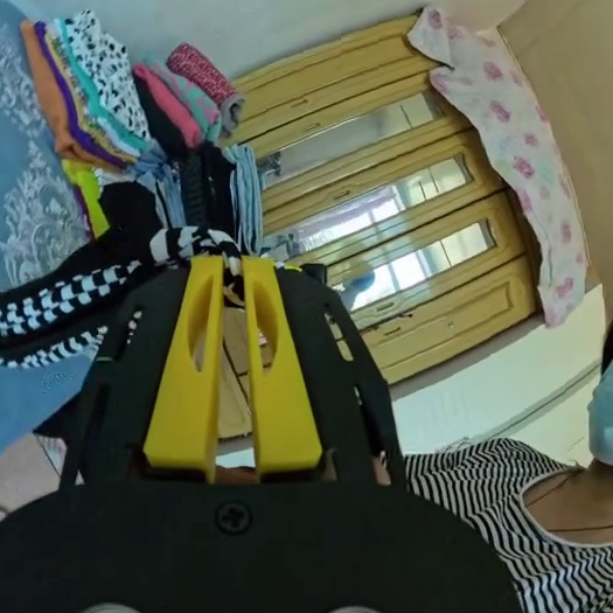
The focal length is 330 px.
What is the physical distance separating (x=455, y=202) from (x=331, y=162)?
1150 mm

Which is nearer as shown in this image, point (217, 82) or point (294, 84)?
point (217, 82)

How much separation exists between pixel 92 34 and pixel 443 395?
3.596m

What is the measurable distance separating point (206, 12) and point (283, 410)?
2.242 metres

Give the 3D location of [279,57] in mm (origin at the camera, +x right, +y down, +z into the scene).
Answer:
(-123, -1999, 2190)

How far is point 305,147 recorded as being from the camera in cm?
249.3

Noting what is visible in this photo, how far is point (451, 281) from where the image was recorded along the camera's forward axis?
278.9 centimetres

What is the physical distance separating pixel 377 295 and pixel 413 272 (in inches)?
14.64

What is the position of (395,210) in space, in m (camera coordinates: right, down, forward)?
(0.763, -0.776, 2.665)

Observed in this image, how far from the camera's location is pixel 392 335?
2822mm

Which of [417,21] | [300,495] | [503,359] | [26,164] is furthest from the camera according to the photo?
[503,359]

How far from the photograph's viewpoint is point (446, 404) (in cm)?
301.1

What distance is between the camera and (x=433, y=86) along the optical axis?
2347 millimetres

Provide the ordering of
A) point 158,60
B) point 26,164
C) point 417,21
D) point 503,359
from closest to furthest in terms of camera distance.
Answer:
point 26,164
point 158,60
point 417,21
point 503,359

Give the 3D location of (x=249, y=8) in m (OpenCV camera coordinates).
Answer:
(-0.256, -1.866, 1.517)

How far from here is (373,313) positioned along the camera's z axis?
277.8 cm

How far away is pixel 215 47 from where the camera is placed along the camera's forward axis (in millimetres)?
1744

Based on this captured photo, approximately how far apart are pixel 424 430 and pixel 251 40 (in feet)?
11.886

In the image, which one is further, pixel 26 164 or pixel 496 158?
pixel 496 158

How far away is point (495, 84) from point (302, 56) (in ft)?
5.983

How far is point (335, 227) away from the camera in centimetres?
265.8

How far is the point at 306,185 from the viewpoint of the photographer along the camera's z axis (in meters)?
2.575
